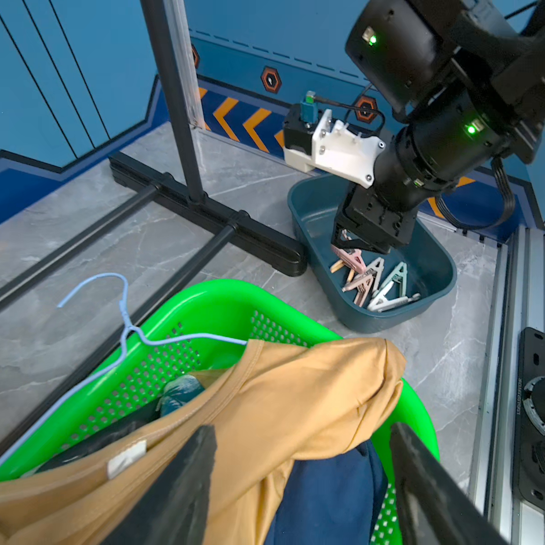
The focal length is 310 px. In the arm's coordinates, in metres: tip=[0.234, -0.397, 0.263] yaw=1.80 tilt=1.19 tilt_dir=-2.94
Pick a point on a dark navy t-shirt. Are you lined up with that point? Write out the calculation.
Dark navy t-shirt: at (326, 491)
Where the gripper would land if it went straight down: (289, 502)
Gap right in the image: about 0.026 m
Gap up in the image: about 0.006 m
Image right, in the arm's axes = (cos(yaw), sin(yaw)) = (cos(1.80), sin(1.80)) = (-0.227, 0.974)
Image up, in the arm's axes = (-sin(yaw), cos(yaw)) = (-0.974, -0.227)
Move = gap right * image right + gap up * image up = 0.026 * (-0.227, 0.974) + 0.006 * (-0.974, -0.227) = (-0.012, 0.024) m
Target = tip + move = (0.234, -0.397) + (-0.012, 0.024) = (0.222, -0.373) m
Length of the move = sqrt((-0.012)^2 + 0.024^2) = 0.027 m
Lined up (within 0.02 m)? 0.027 >= 0.02, so no
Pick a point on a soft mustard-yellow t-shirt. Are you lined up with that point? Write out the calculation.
Soft mustard-yellow t-shirt: at (304, 387)
Where the gripper would land if it went straight down: (289, 502)
Gap right in the image: about 0.008 m
Gap up in the image: about 0.065 m
Image right, in the arm's axes = (cos(yaw), sin(yaw)) = (cos(1.80), sin(1.80)) = (-0.227, 0.974)
Image up, in the arm's axes = (-sin(yaw), cos(yaw)) = (-0.974, -0.227)
Move = gap right * image right + gap up * image up = 0.008 * (-0.227, 0.974) + 0.065 * (-0.974, -0.227) = (-0.065, -0.007) m
Target = tip + move = (0.234, -0.397) + (-0.065, -0.007) = (0.169, -0.404) m
Length of the move = sqrt((-0.065)^2 + (-0.007)^2) = 0.065 m
Lined up (within 0.02 m)? 0.065 >= 0.02, so no
